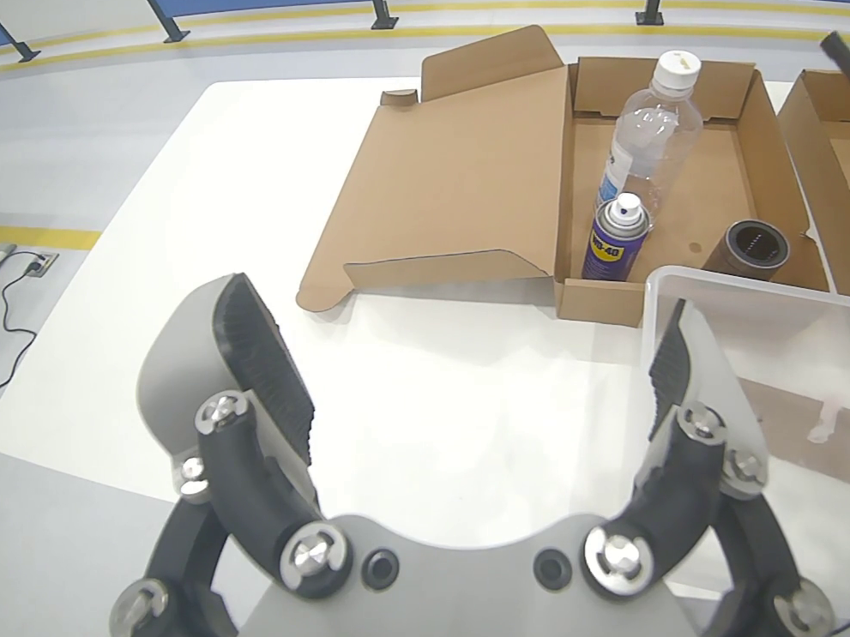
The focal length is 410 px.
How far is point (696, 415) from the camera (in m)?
0.08
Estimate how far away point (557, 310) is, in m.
0.37
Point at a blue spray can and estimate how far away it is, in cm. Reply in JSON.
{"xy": [617, 237], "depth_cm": 32.0}
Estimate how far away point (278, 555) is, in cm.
6.3
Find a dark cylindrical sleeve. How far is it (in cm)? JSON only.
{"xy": [753, 248], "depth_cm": 34.7}
